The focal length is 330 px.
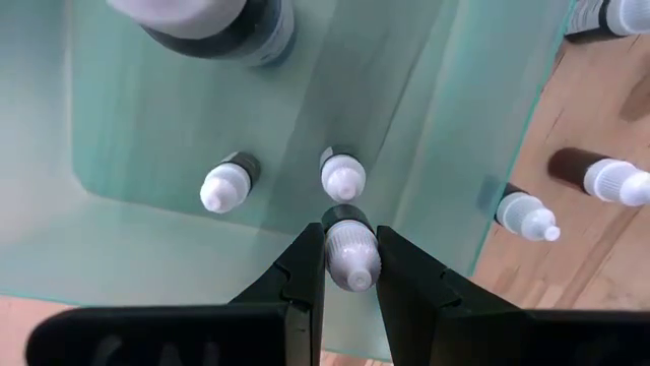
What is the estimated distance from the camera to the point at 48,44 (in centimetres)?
14.4

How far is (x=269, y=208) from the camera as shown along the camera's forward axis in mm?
169

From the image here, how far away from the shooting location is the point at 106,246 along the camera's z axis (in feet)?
0.57

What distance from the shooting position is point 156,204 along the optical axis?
0.550 ft

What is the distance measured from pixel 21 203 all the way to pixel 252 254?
12.0 cm

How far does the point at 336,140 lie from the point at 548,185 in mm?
112

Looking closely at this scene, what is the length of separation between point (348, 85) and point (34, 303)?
0.21 metres

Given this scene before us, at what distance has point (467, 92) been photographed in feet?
0.51

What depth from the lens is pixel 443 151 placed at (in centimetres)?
16.2

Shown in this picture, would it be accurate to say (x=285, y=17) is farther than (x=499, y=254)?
No

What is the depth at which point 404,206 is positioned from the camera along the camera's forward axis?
6.71 inches

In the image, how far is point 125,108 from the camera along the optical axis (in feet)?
0.50

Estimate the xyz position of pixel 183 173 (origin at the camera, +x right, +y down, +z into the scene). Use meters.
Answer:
(-0.072, -0.006, 0.163)

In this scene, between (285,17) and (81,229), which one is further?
(81,229)

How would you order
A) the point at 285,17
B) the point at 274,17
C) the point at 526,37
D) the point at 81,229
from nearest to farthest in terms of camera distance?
the point at 274,17 < the point at 285,17 < the point at 526,37 < the point at 81,229

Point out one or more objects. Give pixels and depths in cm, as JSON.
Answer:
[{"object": "small food coloring bottle", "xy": [349, 252], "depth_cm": 8.8}]

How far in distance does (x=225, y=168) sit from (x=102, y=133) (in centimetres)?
7.4

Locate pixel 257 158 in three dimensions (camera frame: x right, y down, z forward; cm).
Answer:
(-3.4, -1.4, 16.1)
